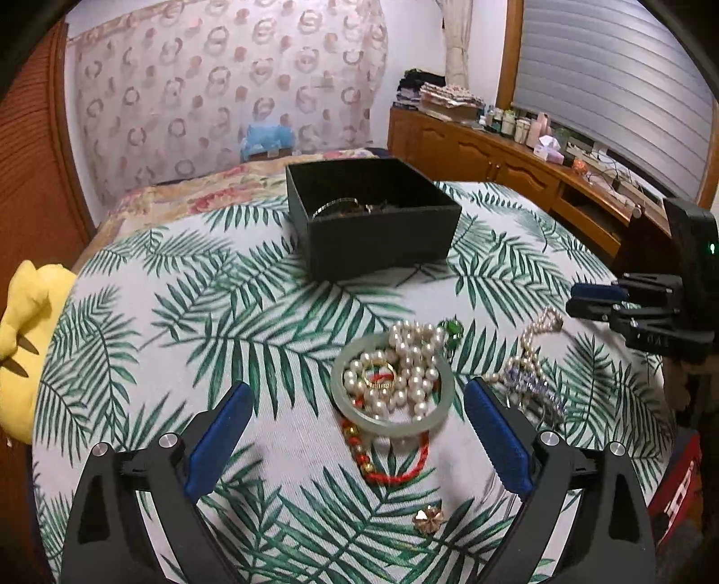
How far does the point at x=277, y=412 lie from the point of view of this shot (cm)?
About 14.4 centimetres.
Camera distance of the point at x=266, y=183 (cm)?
About 104.5 centimetres.
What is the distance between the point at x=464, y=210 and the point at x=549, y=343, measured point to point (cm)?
About 21.1 centimetres.
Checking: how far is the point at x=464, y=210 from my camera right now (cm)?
About 32.9 centimetres.
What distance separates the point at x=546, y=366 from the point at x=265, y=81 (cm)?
About 213.6 centimetres.
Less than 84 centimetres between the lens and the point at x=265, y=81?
Nope.
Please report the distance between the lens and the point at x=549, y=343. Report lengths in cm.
About 18.9 centimetres.
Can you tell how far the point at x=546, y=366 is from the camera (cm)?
About 17.3 centimetres.
